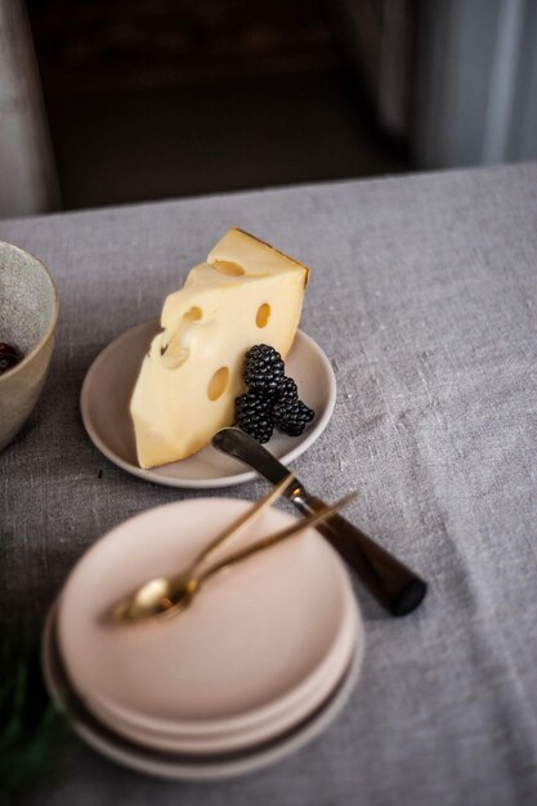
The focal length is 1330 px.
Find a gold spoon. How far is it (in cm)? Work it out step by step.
Position in the image: (192, 580)
Opposite edges: (112, 621), (354, 495)
Span in pixels = sqrt((354 - 112)^2 + (621 - 495)^2) = 273 px
Physical span: about 12.2 cm
Depth = focal length * physical span / span in pixels = 1330 * 12.2 / 273 = 59.4 cm
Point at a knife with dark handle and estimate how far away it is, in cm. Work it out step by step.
Position in the image: (336, 531)
Opposite edges: (220, 430), (416, 605)
Span in pixels = sqrt((416 - 220)^2 + (605 - 430)^2) = 263 px
Physical span: about 12.6 cm
Depth = focal length * physical span / span in pixels = 1330 * 12.6 / 263 = 63.7 cm
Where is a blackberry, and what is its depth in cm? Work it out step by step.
Position in the image: (255, 415)
Opposite edges: (246, 392), (265, 440)
Span in pixels = sqrt((265 - 246)^2 + (440 - 392)^2) = 52 px
Physical span: about 2.8 cm
Depth = focal length * physical span / span in pixels = 1330 * 2.8 / 52 = 71.6 cm
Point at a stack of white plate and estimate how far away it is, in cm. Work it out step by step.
Position in the image: (210, 645)
Opposite edges: (45, 661), (362, 630)
Span in pixels = sqrt((362 - 45)^2 + (661 - 630)^2) = 319 px
Physical span: about 13.7 cm
Depth = focal length * physical span / span in pixels = 1330 * 13.7 / 319 = 57.1 cm
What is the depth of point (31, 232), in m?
0.91
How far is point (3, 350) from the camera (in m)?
0.74
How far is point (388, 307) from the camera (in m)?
0.82
